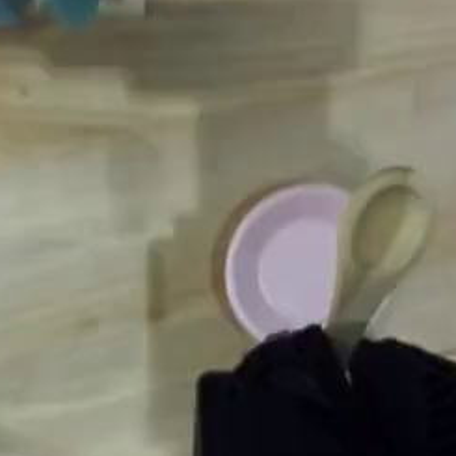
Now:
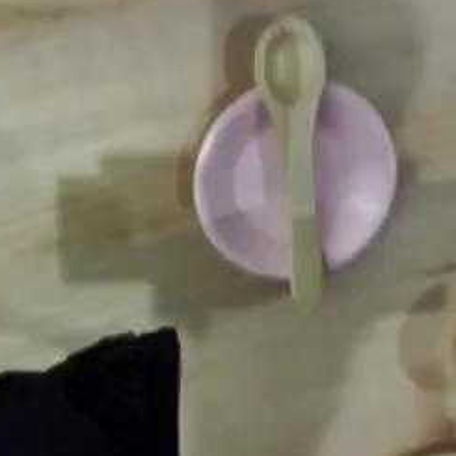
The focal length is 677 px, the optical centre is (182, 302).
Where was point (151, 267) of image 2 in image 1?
[174, 345]
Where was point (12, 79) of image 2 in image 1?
[69, 183]
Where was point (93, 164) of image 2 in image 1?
[131, 255]
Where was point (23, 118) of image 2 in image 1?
[75, 214]
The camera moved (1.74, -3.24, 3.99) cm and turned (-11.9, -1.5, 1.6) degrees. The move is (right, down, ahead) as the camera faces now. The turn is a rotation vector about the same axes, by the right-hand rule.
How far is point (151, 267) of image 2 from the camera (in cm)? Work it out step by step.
In image 1: (174, 345)
Lens distortion: small
Corrected for the turn = (174, 345) rotated by (11.9, 1.5, -1.6) degrees = (191, 204)
Disparity in y = 204 - 267 = -63 px
Pixels from centre = 204 - 302 = -98 px
Depth = (focal length · move down - pixels from centre · move ahead) / disparity = (677 · (-3.24) - (-98) · 3.99) / (-63) = (-2193.48 - (-391.02)) / (-63) = -1802.46 / (-63) = 28.6 cm
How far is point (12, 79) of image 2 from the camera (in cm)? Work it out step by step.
In image 1: (69, 183)
Lens distortion: small
Corrected for the turn = (69, 183) rotated by (11.9, 1.5, -1.6) degrees = (75, 34)
Disparity in x = 75 - 12 = 63 px
Pixels from centre = 75 - 182 = -107 px
Depth = (focal length · move right - pixels from centre · move ahead) / disparity = (677 · 1.74 - (-107) · 3.99) / 63 = (1177.98 - (-426.93)) / 63 = 1604.91 / 63 = 25.5 cm
